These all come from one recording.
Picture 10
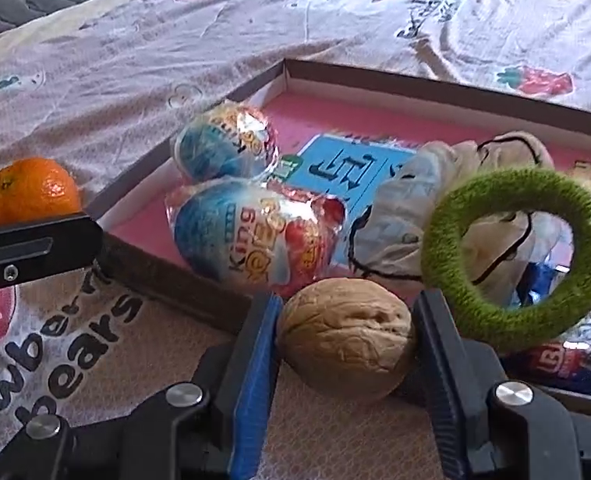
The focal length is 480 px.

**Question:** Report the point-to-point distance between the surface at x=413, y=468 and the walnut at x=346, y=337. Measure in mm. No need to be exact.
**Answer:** 90

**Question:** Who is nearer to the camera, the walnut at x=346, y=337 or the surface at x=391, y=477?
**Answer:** walnut at x=346, y=337

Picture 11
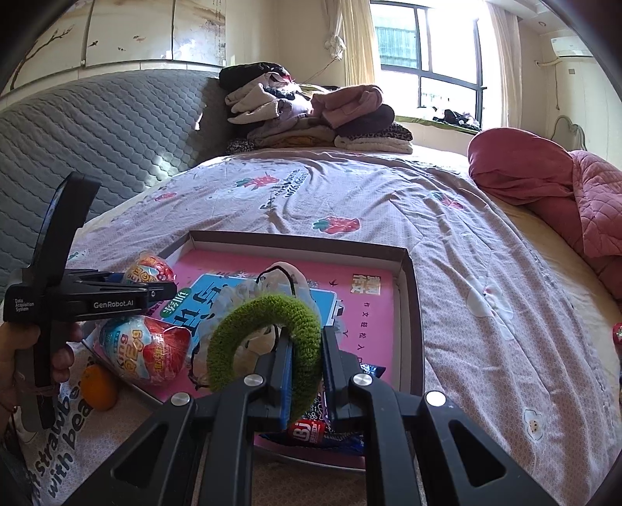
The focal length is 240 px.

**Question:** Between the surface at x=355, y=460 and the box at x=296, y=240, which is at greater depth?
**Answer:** box at x=296, y=240

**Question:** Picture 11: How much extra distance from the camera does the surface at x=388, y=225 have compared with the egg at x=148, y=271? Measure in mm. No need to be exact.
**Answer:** 163

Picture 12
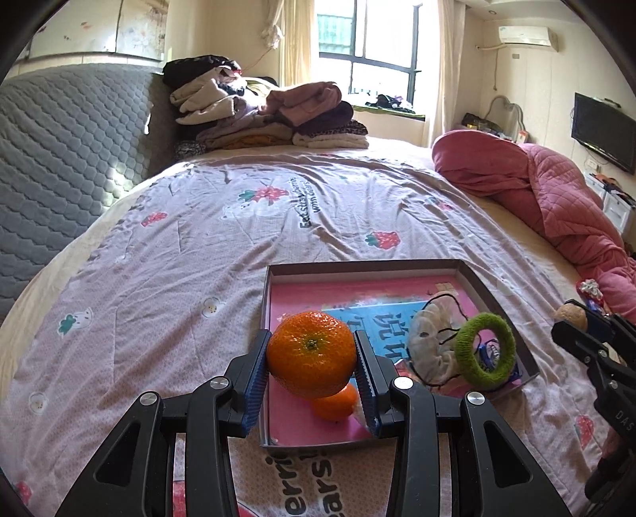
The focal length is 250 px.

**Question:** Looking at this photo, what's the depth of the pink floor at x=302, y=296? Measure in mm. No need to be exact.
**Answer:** 315

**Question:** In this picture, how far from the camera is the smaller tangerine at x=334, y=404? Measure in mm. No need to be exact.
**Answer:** 179

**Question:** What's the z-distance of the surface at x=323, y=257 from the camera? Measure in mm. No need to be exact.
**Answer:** 389

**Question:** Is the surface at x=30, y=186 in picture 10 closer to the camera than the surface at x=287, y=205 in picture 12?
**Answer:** yes

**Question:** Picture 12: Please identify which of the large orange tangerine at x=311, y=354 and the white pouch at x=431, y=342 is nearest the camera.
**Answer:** large orange tangerine

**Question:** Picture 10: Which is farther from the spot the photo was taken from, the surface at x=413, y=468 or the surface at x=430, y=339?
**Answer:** surface at x=413, y=468

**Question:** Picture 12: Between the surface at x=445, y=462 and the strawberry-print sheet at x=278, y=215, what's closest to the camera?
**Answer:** surface at x=445, y=462

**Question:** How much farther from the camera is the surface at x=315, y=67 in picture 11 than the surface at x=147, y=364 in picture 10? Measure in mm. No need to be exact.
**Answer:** 1680

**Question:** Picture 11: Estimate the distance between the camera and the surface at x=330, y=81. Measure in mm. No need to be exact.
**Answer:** 1961

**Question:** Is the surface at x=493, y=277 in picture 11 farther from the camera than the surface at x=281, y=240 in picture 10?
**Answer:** yes

